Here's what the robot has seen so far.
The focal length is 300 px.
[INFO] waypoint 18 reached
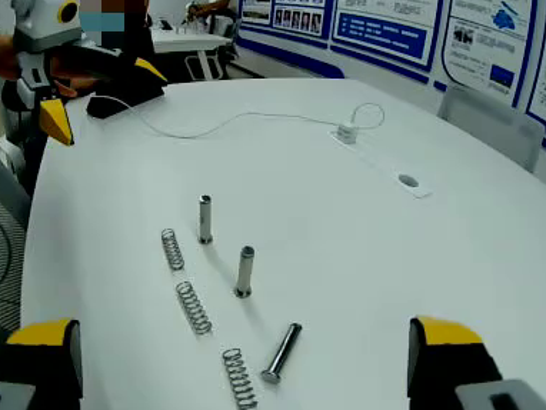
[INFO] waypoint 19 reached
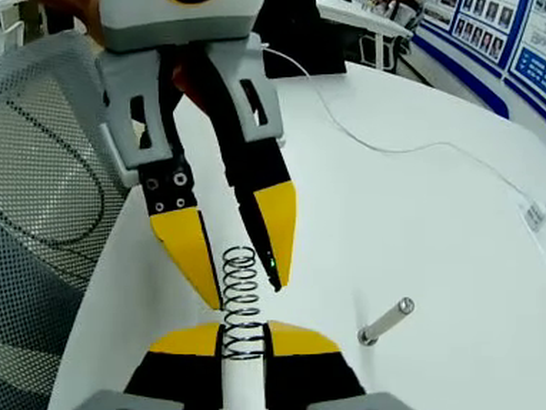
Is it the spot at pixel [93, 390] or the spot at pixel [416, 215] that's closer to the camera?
That would be the spot at pixel [93, 390].

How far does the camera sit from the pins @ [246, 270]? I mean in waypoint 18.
The camera is 26.0 centimetres from the pins @ [246, 270].

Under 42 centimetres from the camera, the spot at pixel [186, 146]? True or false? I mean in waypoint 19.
true

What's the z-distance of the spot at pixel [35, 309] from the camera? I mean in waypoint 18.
21.2 centimetres.

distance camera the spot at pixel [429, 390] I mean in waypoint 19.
18.5 centimetres.

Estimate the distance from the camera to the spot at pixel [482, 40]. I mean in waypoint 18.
Close to 146.3 centimetres.

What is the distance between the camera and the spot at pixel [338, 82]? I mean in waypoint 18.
Depth: 113.1 centimetres.

